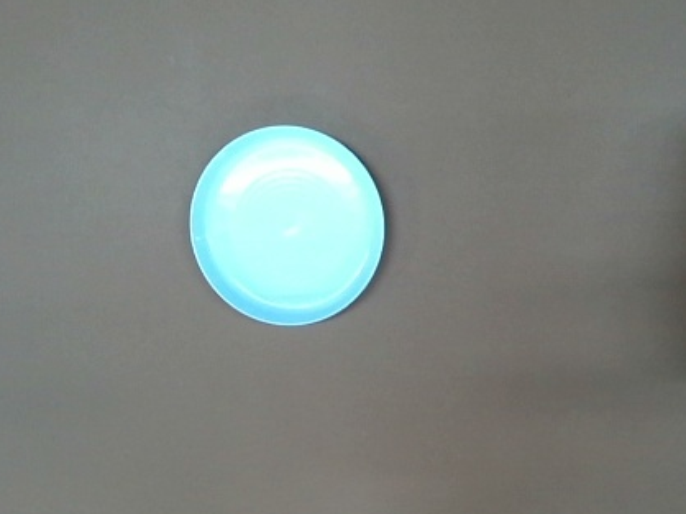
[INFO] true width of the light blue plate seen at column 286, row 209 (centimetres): 18.3
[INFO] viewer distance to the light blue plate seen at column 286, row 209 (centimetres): 60.3
